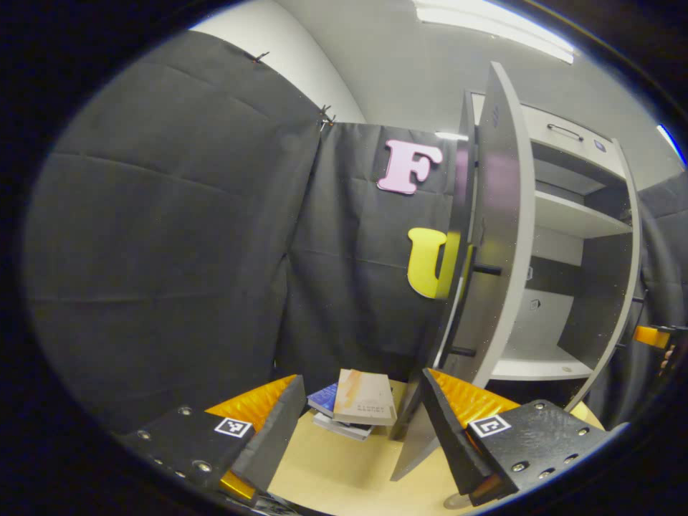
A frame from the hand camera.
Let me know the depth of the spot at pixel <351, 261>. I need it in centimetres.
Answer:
It's 101.1 cm away.
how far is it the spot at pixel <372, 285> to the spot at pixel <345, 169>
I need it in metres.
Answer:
Approximately 0.663 m.
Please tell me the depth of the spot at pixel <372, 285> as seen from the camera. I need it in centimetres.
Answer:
Close to 98.2 cm.
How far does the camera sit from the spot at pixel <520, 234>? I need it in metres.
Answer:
Depth: 0.163 m.
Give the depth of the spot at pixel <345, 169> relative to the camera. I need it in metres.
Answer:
About 1.082 m from the camera.
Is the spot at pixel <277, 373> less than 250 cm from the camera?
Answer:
yes
